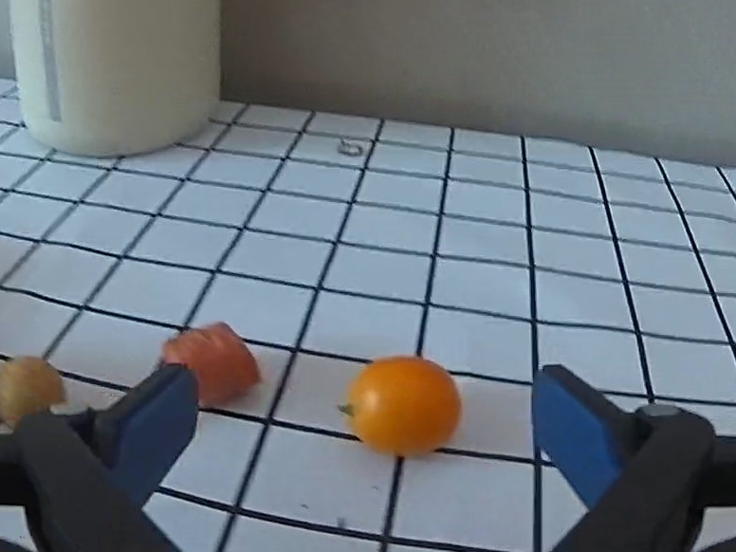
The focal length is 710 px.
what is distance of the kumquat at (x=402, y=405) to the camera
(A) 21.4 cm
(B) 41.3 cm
A
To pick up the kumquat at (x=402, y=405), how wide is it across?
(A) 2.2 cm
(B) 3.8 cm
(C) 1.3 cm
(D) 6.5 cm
B
